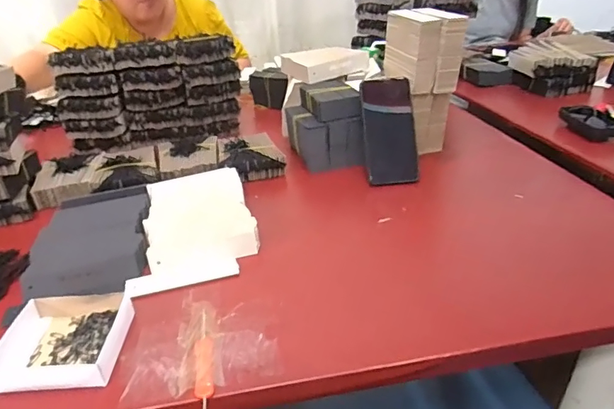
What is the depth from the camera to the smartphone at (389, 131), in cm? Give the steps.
Opposite edges: (385, 76), (392, 185)
Actual size parallel to the image plane ~ 16.4 cm
Apparent size = sqrt((392 - 385)**2 + (185 - 76)**2) = 109 px
Focal length ~ 460 px
Depth = focal length * actual size / apparent size = 460 * 16.4 / 109 = 69.2 cm
